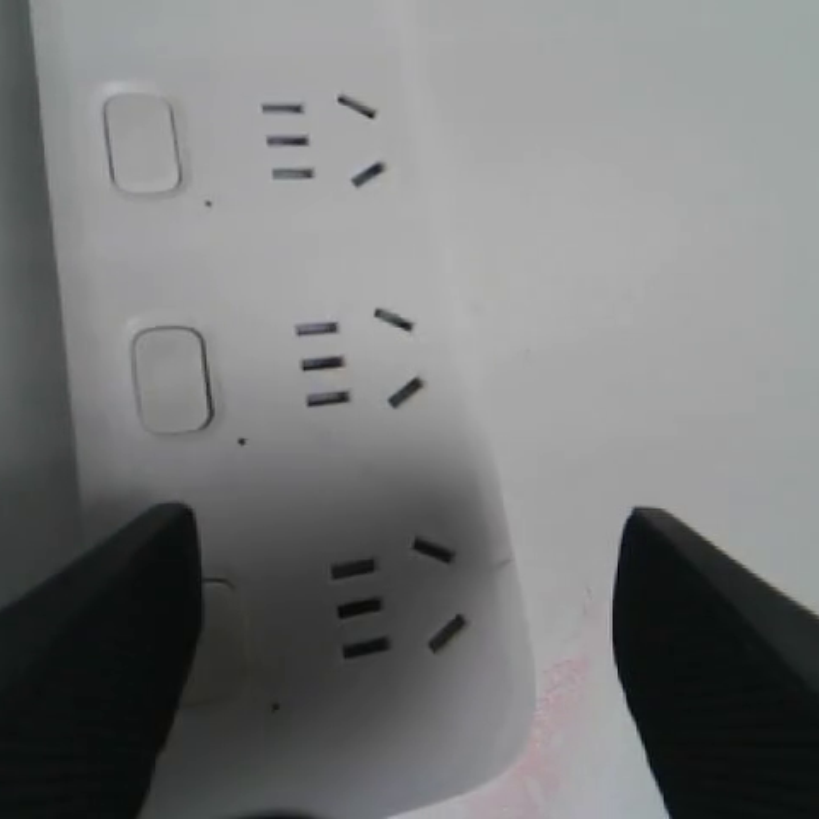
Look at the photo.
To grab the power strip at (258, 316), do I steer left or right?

left

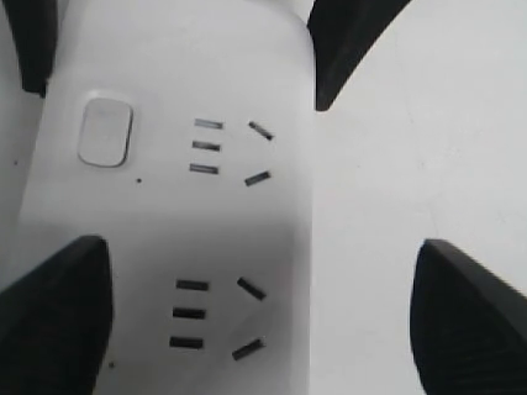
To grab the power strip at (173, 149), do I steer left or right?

left

